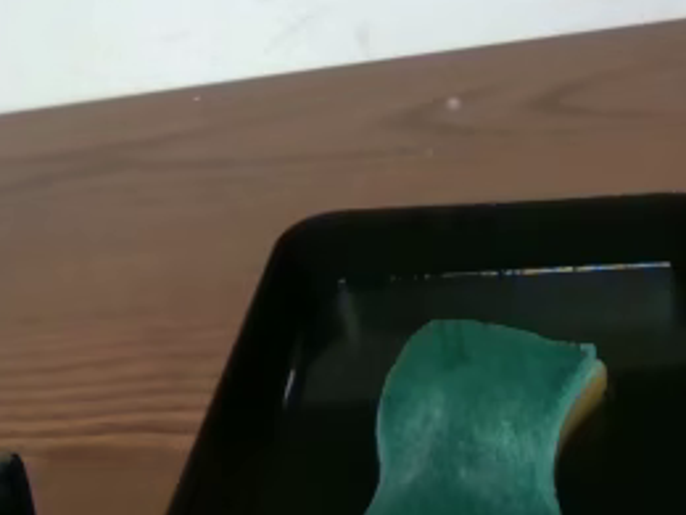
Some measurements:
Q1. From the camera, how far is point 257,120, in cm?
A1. 55.9 centimeters from the camera.

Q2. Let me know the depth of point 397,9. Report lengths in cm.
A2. The depth is 57.1 centimeters.

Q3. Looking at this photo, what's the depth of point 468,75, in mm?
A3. Depth: 555 millimeters.

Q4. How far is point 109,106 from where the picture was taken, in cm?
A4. It's roughly 62.3 centimeters from the lens.

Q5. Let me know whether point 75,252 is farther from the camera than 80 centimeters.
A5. No.

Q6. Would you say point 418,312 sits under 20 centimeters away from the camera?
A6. No.

